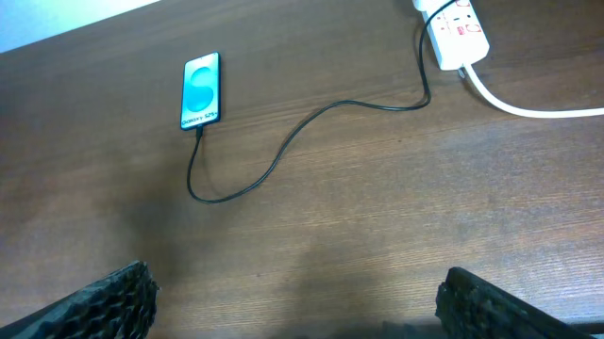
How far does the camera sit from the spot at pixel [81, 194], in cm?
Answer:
53.8 centimeters
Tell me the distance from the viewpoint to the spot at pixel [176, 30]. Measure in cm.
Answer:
65.9 centimeters
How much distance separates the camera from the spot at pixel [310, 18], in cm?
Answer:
56.6 centimeters
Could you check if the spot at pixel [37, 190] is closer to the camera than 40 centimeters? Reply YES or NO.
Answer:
NO
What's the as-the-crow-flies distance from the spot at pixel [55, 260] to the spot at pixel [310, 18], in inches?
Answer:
23.8 inches
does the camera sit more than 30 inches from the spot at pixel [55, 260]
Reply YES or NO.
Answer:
NO
